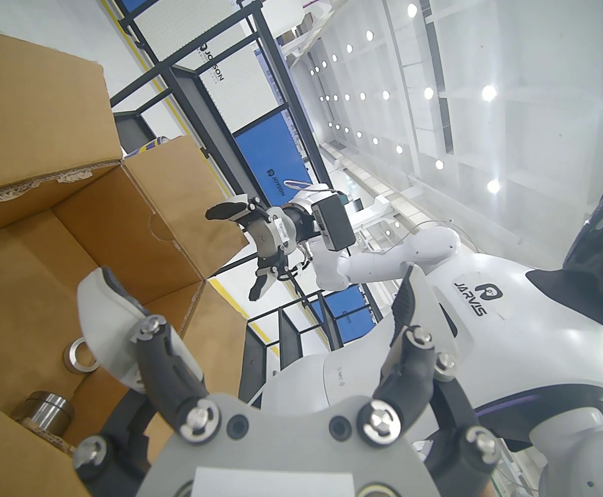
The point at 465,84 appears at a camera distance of 4441 mm.
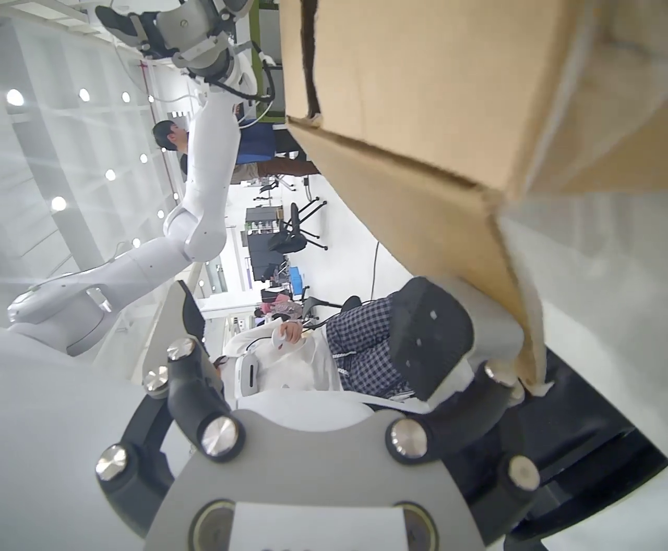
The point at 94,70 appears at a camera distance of 3797 mm.
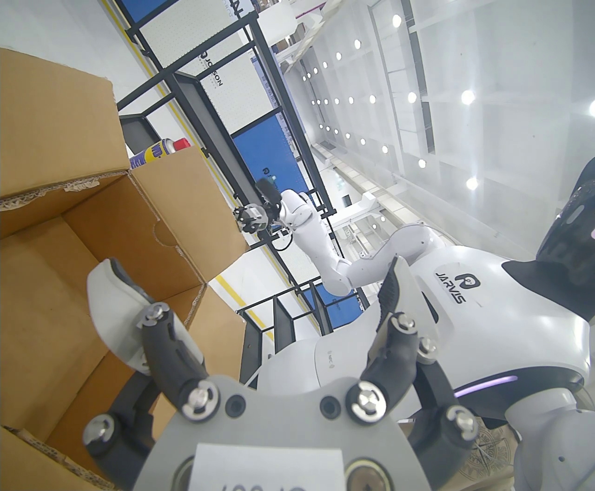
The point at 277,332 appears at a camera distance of 1556 mm.
